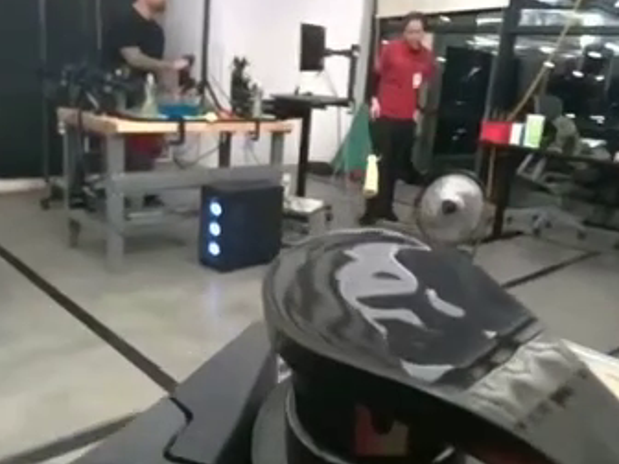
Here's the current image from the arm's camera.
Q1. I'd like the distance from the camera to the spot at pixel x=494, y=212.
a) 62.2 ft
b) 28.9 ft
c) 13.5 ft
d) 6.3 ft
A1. c)

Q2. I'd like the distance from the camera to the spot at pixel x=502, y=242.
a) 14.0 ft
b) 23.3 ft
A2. a)

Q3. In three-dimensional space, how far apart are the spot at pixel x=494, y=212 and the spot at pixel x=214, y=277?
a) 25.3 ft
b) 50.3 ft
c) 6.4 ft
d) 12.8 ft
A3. c)

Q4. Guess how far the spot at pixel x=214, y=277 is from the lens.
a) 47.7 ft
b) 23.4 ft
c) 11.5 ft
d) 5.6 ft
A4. c)

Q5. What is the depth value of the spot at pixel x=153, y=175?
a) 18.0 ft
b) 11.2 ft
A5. b)

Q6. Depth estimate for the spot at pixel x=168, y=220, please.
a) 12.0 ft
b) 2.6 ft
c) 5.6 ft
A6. a)

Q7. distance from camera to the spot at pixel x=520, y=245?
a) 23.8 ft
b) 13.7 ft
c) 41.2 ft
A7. b)

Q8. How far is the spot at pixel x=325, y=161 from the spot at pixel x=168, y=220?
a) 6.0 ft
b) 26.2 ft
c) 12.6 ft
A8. a)

